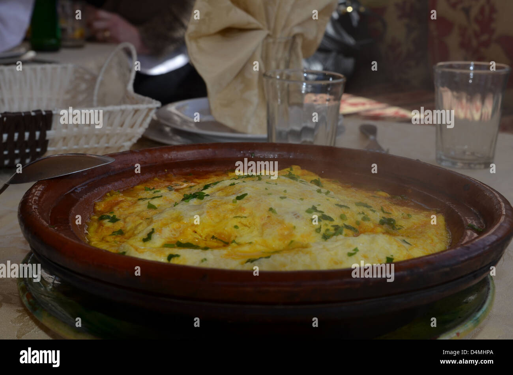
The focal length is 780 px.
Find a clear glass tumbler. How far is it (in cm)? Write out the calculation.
Position in the image: (302, 106)
Opposite edges: (263, 78), (336, 127)
Span in the image = √((336 - 263)² + (127 - 78)²) = 88 px
True span ≈ 7.4 cm
Distance from the camera = focal length · true span / span in the image = 780 · 7.4 / 88 = 65.6 cm
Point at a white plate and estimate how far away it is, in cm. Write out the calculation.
Position in the image: (203, 126)
Opposite edges: (157, 110), (266, 140)
Span in the image = √((266 - 157)² + (140 - 110)²) = 113 px
True span ≈ 10.7 cm
Distance from the camera = focal length · true span / span in the image = 780 · 10.7 / 113 = 73.9 cm
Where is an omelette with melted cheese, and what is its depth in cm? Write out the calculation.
Position in the image: (264, 222)
Opposite edges: (90, 219), (446, 229)
Span in the image = √((446 - 90)² + (229 - 219)²) = 356 px
True span ≈ 21.7 cm
Distance from the camera = focal length · true span / span in the image = 780 · 21.7 / 356 = 47.5 cm
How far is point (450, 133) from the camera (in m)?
0.673
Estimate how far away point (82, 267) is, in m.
0.410
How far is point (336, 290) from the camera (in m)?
0.395
